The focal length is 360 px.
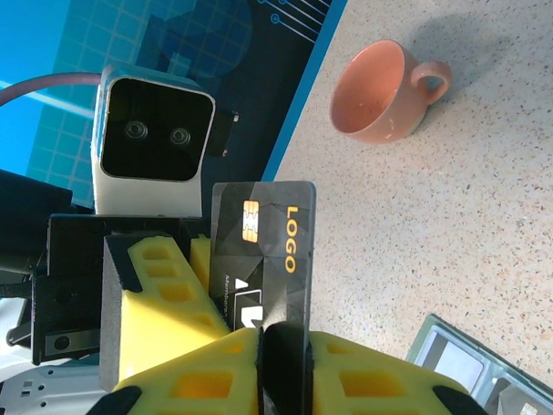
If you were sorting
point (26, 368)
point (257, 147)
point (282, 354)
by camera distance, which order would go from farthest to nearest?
1. point (257, 147)
2. point (26, 368)
3. point (282, 354)

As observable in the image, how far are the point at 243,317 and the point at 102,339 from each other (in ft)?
0.204

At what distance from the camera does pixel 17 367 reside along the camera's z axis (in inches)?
11.26

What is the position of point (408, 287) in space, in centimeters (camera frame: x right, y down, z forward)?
(14.5, 8.8, 38.7)

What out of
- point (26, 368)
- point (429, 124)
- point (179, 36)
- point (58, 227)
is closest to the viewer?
point (58, 227)

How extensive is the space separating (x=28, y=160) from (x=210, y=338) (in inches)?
25.63

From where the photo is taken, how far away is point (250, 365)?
70 mm

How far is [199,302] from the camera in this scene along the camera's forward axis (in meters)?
0.111

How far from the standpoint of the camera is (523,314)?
0.943 ft

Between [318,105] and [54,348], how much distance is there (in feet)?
1.888

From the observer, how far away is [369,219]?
0.463m

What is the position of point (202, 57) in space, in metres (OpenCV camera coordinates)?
(-0.136, -0.276, 0.660)

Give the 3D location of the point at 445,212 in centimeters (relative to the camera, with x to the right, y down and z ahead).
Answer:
(17.8, 0.6, 37.2)

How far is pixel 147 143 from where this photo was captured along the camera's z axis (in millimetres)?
153

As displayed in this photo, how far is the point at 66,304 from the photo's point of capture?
0.485ft

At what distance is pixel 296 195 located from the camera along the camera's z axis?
3.28 inches

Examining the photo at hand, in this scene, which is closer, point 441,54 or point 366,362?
point 366,362

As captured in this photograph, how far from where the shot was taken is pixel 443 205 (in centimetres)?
37.7

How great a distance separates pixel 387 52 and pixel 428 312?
292mm

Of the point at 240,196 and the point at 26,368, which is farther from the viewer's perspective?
the point at 26,368

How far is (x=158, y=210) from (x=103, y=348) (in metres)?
0.066

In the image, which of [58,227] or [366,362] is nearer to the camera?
[366,362]

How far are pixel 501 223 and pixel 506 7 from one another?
0.773 ft
